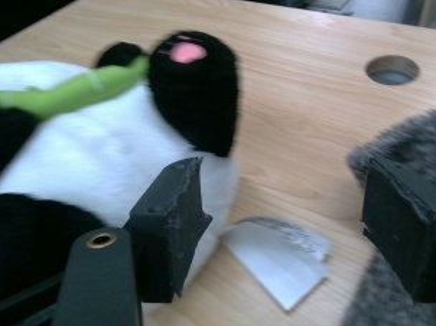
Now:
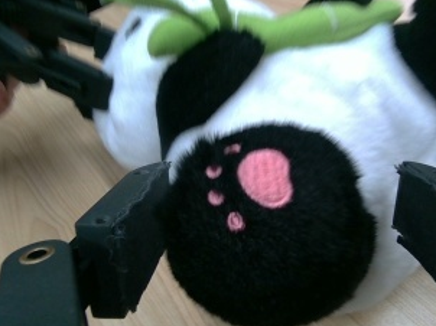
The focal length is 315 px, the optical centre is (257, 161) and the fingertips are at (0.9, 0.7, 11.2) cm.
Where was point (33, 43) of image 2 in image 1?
out of view
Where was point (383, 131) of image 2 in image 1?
[124, 170]
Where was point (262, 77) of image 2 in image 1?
[34, 144]
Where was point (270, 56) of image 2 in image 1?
[43, 124]
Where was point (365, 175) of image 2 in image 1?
[108, 208]
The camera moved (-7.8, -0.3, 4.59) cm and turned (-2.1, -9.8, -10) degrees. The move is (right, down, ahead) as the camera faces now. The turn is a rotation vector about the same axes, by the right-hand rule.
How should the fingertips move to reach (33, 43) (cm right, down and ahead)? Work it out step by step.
Same point in image 1: out of view, so can't triangulate
Depth: about 22.0 cm
Right of the camera: about -15.8 cm
Down from the camera: about -8.3 cm
Offset = (right, down, depth) - fingertips = (-15.8, -8.3, 22.0) - (0.9, 0.7, 11.2) = (-16.7, -9.0, 10.8) cm
Between the fingers? no
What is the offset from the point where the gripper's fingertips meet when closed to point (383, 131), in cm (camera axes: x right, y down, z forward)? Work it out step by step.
Same point in image 1: (124, 170)
Lens distortion: small
Corrected for the turn = (124, 170) rotated by (2.1, 9.8, 10) degrees = (185, 141)
Shift in x = 185 - 383 = -198 px
Pixels from centre = 185 - 257 = -72 px
Depth = (focal length * move right - pixels from centre * move ahead) / shift = (315 * (-7.8) - (-72) * 4.59) / (-198) = (-2457 - (-330.48)) / (-198) = -2126.52 / (-198) = 10.7 cm
Right of the camera = (x - centre x) * depth / focal length = (383 - 257) * 10.7 / 315 = 4.3 cm
Down from the camera = (y - centre y) * depth / focal length = (131 - 161) * 10.7 / 315 = -1.0 cm
Offset = (right, down, depth) - fingertips = (4.3, -1.0, 10.7) - (0.9, 0.7, 11.2) = (3.4, -1.7, -0.5) cm
Between the fingers? maybe
